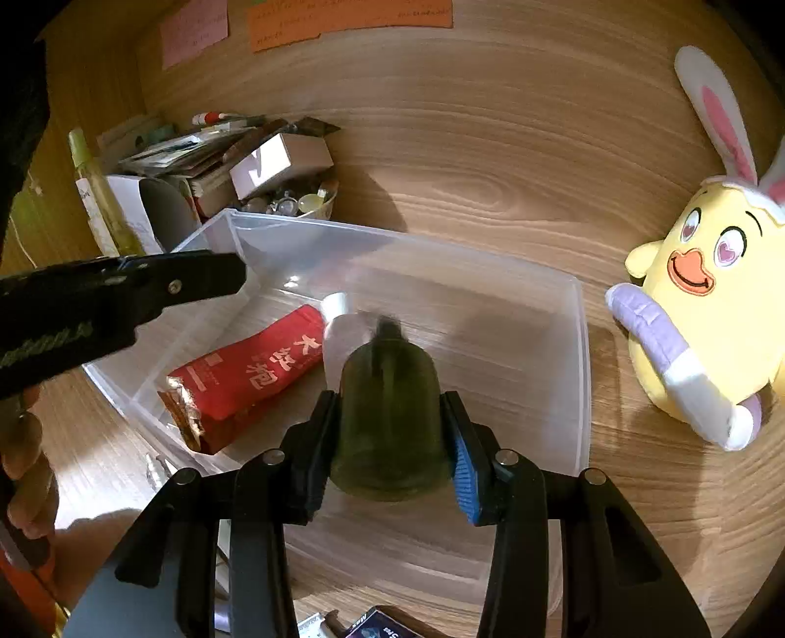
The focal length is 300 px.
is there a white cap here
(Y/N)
Y

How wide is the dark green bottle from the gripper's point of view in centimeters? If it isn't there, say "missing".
3.5cm

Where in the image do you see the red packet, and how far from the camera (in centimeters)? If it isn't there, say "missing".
(250, 373), 17.7cm

